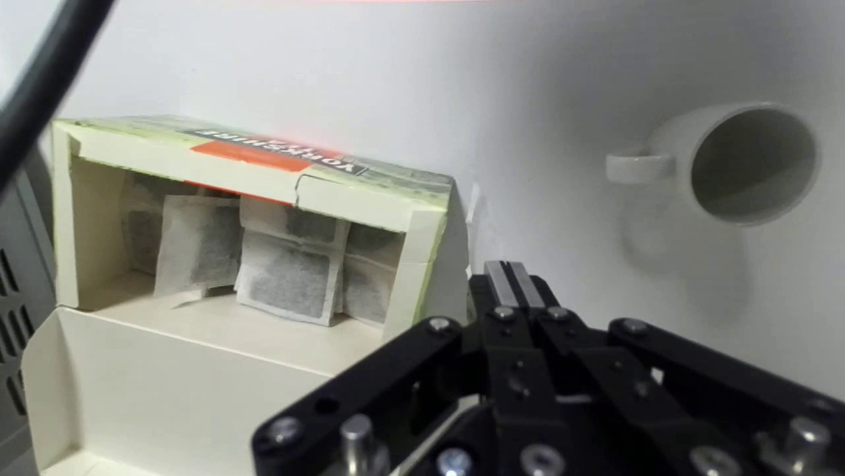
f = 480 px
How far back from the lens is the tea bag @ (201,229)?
about 356 millimeters

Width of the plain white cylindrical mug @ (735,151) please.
about 66 millimeters

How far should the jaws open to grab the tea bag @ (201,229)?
about 62 millimeters

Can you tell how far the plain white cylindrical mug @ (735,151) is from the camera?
about 336 millimeters

